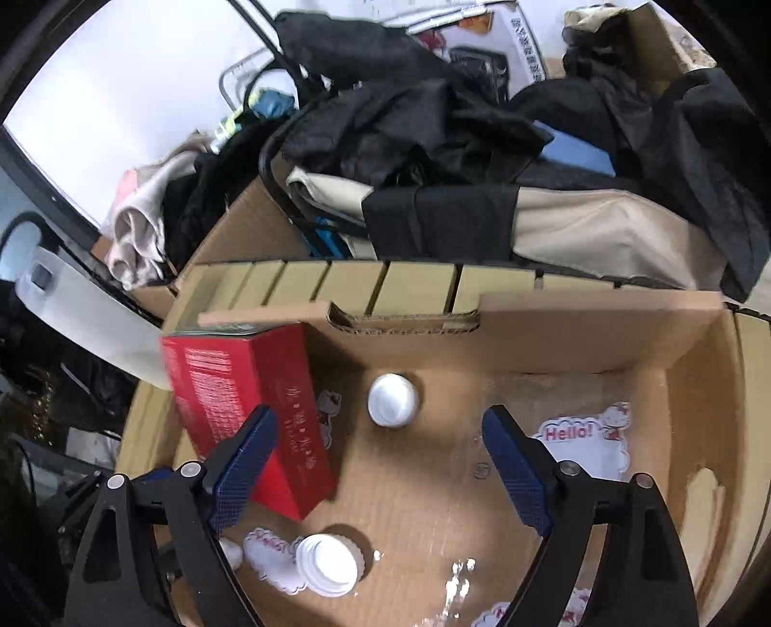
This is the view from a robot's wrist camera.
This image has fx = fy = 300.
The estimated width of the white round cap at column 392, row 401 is 2.9 cm.
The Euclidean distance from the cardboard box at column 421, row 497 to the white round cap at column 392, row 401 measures 5.8 cm.
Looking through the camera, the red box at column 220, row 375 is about 13.0 cm away.
